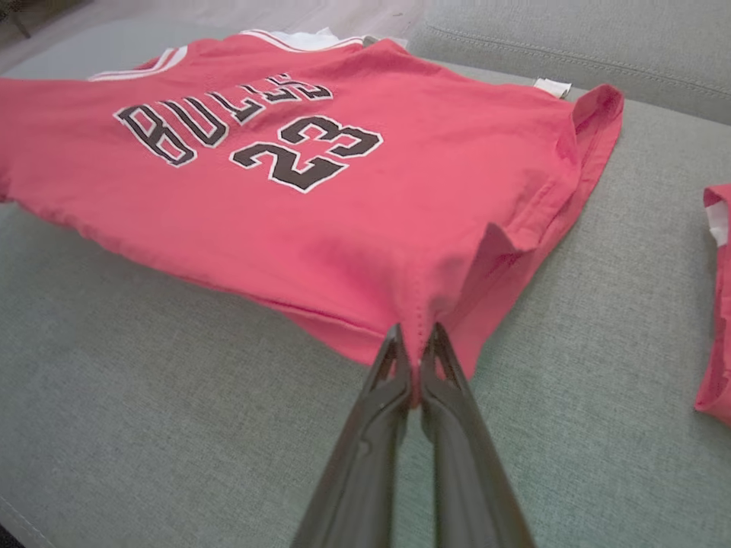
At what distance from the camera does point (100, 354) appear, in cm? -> That's 23.6 centimetres.
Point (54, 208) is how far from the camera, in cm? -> Roughly 21.5 centimetres from the viewpoint.
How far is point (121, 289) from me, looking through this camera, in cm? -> The depth is 25.8 centimetres.
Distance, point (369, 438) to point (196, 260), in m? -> About 0.143 metres apart.
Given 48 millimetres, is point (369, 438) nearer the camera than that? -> no
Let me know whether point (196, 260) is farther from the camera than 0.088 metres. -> yes
